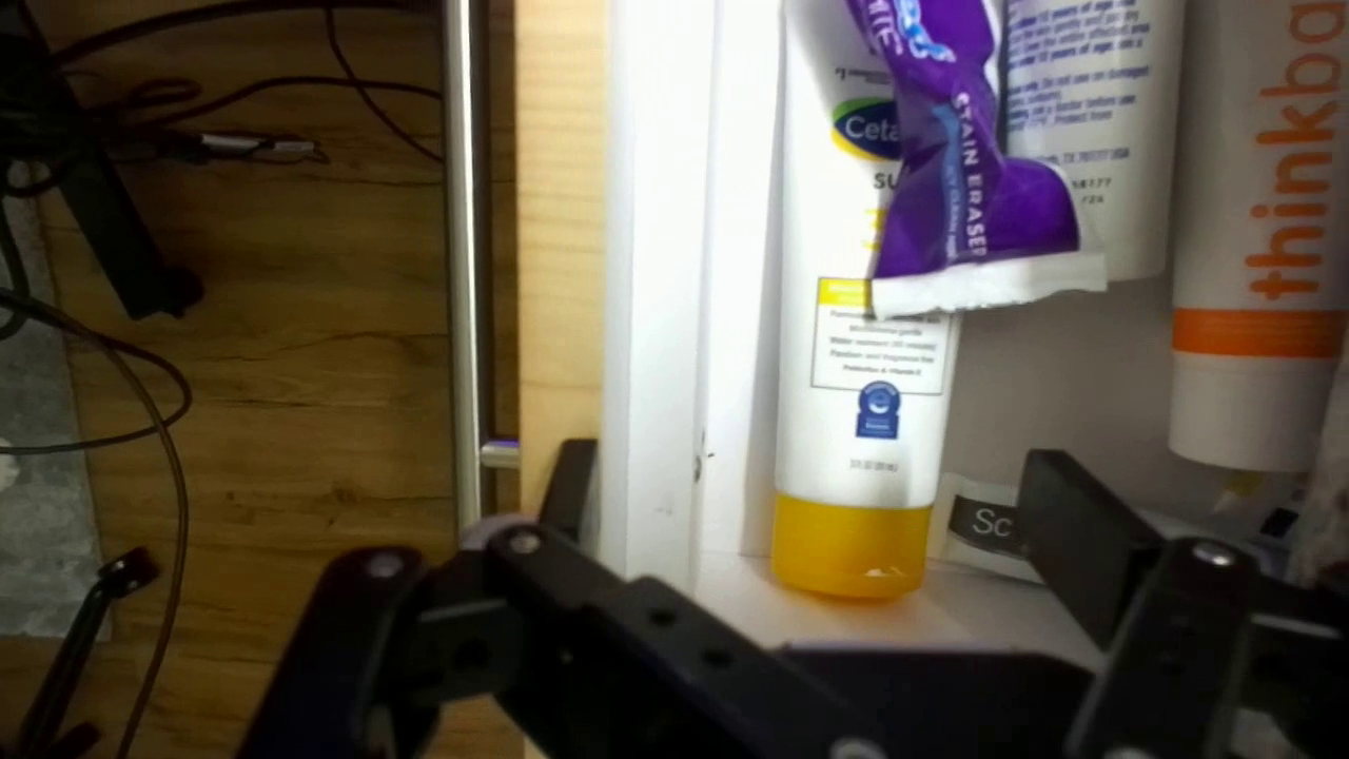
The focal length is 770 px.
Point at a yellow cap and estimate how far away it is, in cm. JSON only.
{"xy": [849, 547], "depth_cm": 21.0}
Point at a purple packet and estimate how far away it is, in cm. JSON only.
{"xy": [955, 201], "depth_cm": 17.3}
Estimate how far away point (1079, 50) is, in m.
0.17
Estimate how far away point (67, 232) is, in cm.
103.1
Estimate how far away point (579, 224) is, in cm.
14.6
